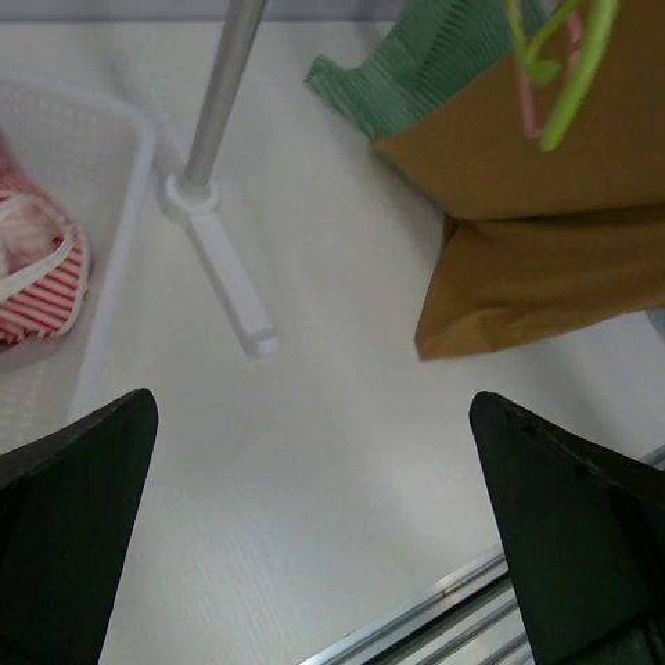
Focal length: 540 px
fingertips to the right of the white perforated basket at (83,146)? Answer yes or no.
yes
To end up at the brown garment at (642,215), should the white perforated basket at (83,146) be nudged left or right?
right
